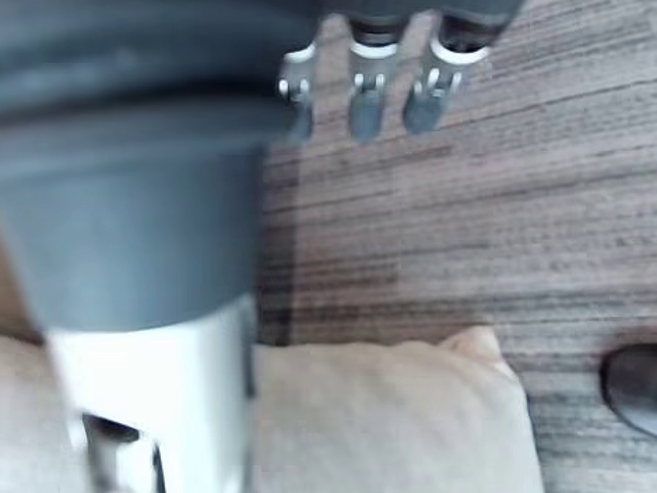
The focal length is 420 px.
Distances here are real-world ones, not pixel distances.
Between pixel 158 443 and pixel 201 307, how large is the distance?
2.5 centimetres

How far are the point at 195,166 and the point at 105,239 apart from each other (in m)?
0.016

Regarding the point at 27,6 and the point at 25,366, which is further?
the point at 25,366

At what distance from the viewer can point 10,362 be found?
119 mm

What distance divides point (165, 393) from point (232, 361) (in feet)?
0.042

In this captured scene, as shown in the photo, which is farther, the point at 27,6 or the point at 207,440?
the point at 207,440

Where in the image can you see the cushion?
(406, 444)

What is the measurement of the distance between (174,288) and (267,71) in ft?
0.117

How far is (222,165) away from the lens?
6.1 cm

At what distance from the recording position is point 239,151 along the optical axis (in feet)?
0.206

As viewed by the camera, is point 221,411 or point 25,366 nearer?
point 221,411

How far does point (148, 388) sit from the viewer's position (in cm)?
6.2

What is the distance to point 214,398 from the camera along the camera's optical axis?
70mm

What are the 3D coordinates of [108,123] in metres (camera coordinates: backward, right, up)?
(-0.051, -0.028, 0.016)

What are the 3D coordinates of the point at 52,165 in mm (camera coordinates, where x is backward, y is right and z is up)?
(-51, -36, 10)

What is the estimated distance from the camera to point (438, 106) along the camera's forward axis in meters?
0.161

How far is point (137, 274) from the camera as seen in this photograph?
0.059m

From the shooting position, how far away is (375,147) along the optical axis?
1.467 feet
